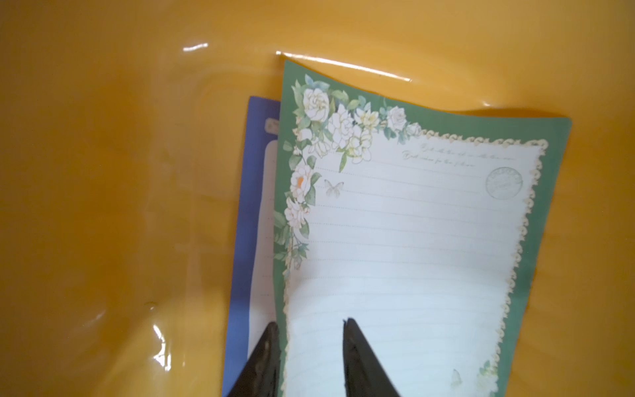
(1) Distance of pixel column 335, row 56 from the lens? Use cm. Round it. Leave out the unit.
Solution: 10
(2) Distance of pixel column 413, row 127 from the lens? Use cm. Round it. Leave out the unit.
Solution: 12
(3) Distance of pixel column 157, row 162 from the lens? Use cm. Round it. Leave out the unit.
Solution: 10
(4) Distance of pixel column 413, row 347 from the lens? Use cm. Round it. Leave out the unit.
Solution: 13
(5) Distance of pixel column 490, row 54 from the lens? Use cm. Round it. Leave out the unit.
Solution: 10
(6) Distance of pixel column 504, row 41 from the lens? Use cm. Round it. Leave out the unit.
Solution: 10
